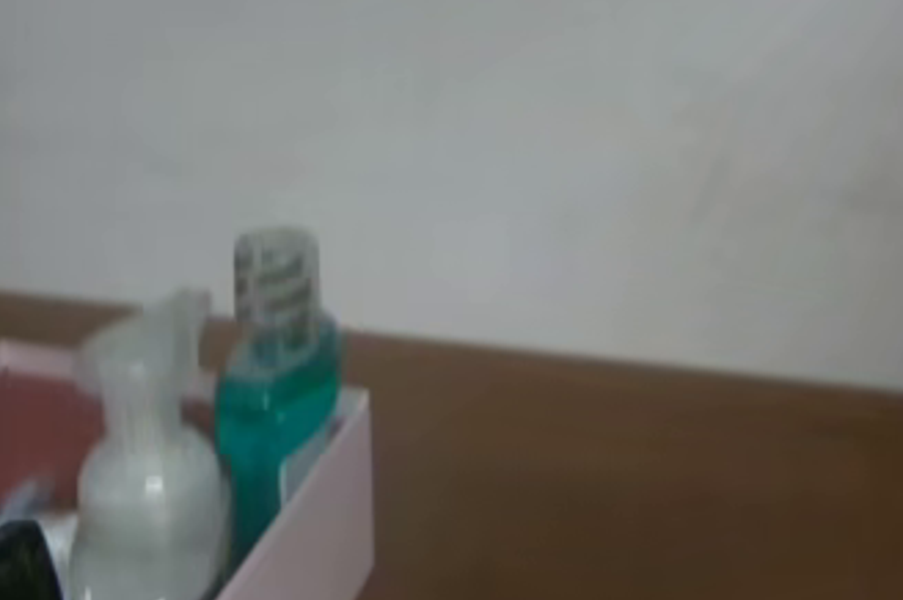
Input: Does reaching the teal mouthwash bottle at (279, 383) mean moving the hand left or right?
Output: left
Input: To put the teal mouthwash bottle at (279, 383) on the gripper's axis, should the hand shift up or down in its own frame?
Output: Down
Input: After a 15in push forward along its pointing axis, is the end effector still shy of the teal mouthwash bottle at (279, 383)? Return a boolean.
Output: False
